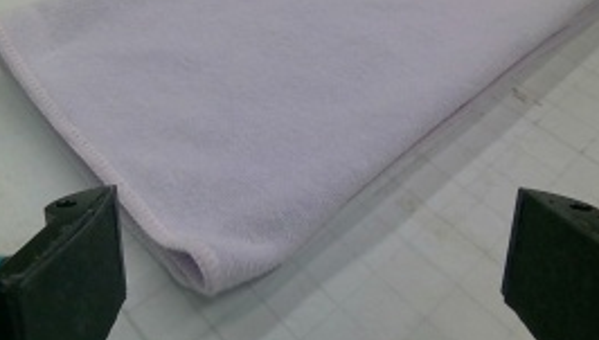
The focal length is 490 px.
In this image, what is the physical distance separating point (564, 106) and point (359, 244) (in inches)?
5.35

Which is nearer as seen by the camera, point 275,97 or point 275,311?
point 275,311

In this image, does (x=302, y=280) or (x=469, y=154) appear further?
(x=469, y=154)

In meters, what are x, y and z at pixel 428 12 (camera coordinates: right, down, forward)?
(0.070, -0.085, 0.274)

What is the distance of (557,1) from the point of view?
0.29m

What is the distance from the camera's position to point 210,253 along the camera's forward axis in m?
0.16

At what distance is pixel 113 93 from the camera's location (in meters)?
0.22

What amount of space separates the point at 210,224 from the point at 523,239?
109mm

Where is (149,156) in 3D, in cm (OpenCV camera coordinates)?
(-6.1, -0.5, 19.5)

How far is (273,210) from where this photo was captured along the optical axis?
182 mm

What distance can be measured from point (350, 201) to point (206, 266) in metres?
0.07

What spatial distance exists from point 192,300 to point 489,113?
6.51 inches

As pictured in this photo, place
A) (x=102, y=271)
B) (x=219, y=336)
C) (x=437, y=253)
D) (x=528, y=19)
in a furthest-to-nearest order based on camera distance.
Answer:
(x=528, y=19) > (x=437, y=253) > (x=219, y=336) > (x=102, y=271)

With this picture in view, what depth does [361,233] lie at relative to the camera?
7.66 inches

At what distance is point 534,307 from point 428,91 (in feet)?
0.49

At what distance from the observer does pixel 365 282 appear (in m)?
0.18

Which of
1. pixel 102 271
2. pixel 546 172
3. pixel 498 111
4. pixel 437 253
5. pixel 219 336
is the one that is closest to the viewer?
pixel 102 271

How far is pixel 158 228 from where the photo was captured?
0.17 metres

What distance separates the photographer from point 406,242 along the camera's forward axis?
19.4 centimetres

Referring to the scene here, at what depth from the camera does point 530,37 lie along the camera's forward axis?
26.6 cm

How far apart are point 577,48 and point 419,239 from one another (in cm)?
16.7

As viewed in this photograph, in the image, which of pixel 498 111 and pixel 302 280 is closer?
pixel 302 280

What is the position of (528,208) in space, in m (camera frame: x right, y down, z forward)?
(0.044, 0.008, 0.098)
